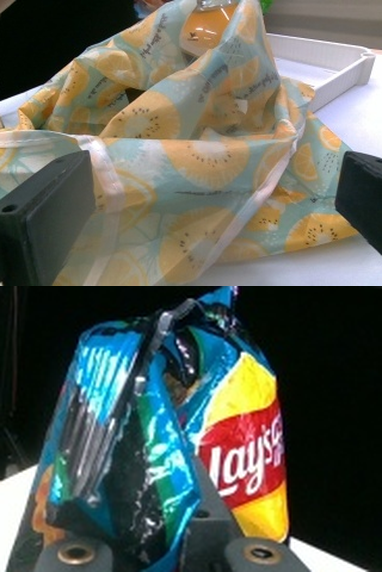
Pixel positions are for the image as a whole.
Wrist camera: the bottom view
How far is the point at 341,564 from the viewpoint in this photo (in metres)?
0.61

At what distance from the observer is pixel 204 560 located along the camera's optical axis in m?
0.08

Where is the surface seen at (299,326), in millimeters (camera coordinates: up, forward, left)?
(261, 1248, -268)

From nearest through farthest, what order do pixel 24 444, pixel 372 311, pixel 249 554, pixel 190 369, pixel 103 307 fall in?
pixel 249 554 → pixel 190 369 → pixel 372 311 → pixel 103 307 → pixel 24 444

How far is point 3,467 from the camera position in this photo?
156.3 centimetres

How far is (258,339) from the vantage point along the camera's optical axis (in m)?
1.28

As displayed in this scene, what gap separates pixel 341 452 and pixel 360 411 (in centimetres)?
11.8

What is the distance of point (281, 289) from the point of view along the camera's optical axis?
124.4 cm

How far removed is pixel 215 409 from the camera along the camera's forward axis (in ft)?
0.42

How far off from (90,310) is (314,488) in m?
0.86

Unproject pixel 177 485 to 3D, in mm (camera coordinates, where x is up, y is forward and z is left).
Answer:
(-11, 87, 3)

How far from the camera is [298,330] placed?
1.25m

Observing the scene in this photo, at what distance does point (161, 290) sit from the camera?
134.5cm

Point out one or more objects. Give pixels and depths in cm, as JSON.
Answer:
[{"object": "crinkled chip bag", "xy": [148, 444], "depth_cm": 8.9}]

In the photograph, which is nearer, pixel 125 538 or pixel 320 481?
pixel 125 538

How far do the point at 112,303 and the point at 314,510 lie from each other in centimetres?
85.2

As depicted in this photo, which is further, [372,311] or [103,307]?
[103,307]

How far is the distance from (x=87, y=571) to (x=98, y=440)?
0.092 feet
